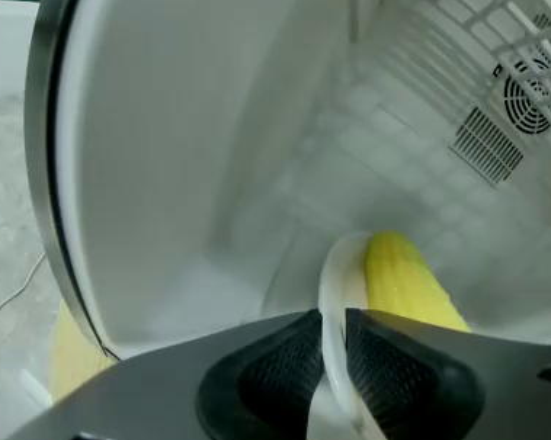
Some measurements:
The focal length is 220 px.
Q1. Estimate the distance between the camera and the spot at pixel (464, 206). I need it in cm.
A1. 19.0

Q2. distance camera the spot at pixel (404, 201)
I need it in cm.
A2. 21.2

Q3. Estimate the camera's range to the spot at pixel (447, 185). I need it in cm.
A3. 18.8

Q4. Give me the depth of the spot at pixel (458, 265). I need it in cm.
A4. 22.3

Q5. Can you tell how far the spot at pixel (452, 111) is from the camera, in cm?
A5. 15.2

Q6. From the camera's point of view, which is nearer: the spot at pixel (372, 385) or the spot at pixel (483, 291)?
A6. spot at pixel (372, 385)

